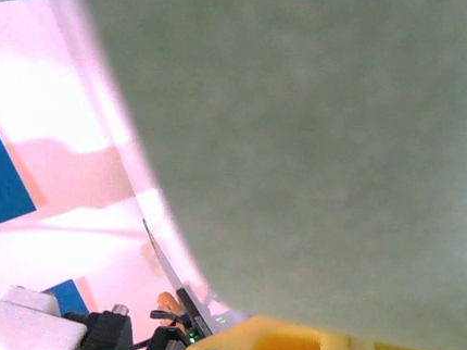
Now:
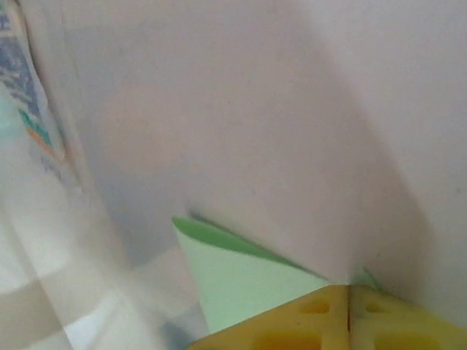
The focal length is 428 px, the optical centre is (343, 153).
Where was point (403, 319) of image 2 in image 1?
moved
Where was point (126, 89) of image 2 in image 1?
out of view
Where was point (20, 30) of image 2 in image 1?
out of view
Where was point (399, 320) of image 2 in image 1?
moved
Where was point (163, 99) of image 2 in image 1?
out of view
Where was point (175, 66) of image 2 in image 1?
out of view
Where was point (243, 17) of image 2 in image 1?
out of view
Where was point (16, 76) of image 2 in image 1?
out of view
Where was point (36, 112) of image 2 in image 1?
out of view
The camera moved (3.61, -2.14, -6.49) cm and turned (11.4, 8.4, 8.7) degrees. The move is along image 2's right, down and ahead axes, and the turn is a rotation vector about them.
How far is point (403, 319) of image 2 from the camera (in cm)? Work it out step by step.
In image 1: it moved, so can't triangulate
Estimated depth ~ 7.4 cm
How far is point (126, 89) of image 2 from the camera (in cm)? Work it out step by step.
In image 1: out of view, so can't triangulate
Estimated depth ~ 14.1 cm
